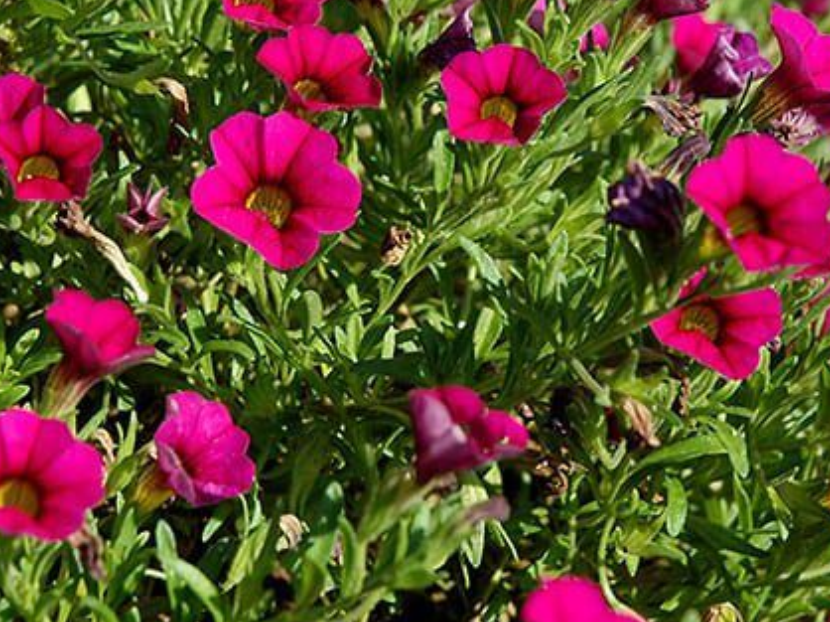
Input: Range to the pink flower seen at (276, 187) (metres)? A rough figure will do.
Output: about 0.48 m
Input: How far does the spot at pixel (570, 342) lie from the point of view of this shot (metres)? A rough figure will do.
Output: about 0.48 m
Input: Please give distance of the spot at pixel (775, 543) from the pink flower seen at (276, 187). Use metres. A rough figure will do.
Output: about 0.12 m
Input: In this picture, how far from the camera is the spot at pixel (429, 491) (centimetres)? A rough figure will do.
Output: about 46 cm
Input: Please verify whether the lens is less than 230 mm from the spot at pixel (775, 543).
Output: no
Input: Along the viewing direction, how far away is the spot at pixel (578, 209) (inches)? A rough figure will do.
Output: about 20 in
